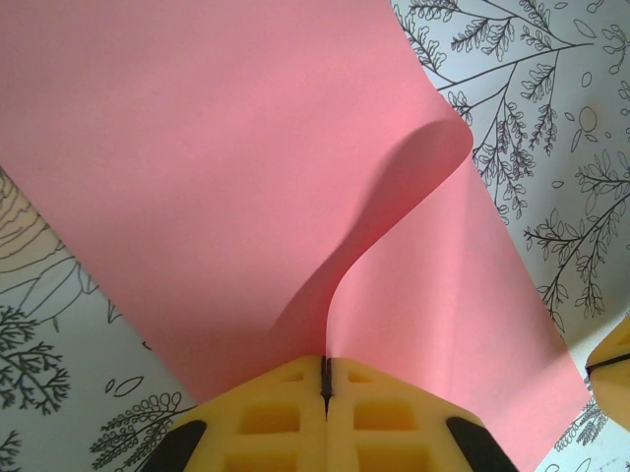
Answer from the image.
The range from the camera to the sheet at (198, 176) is 85 millimeters.
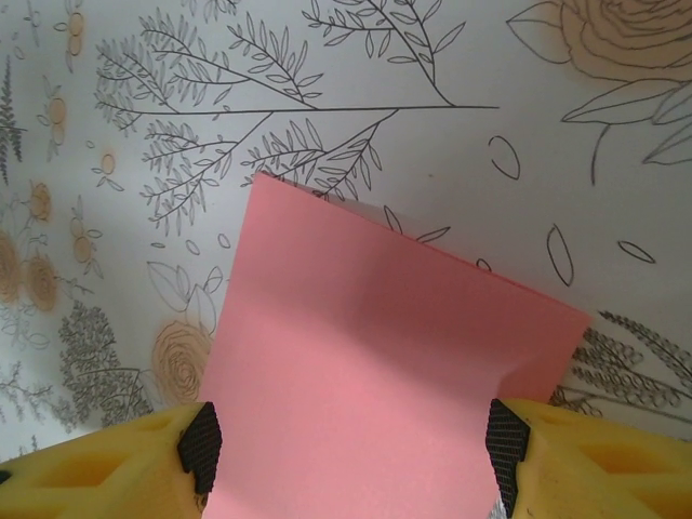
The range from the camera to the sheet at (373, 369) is 115 millimeters.
